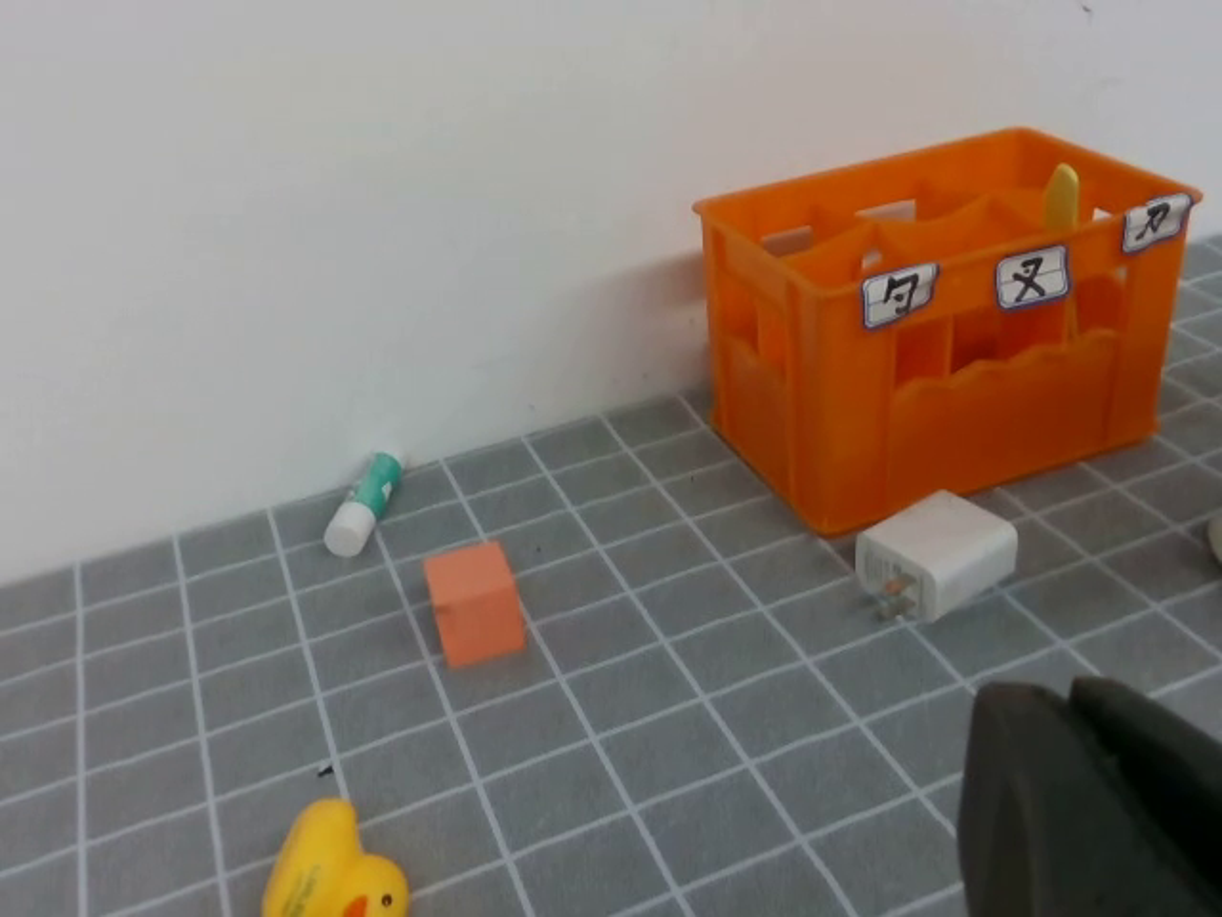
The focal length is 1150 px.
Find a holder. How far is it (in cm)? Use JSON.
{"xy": [993, 404], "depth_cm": 55.8}
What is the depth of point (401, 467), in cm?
65.5
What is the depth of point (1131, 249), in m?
0.542
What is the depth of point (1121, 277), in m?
0.560
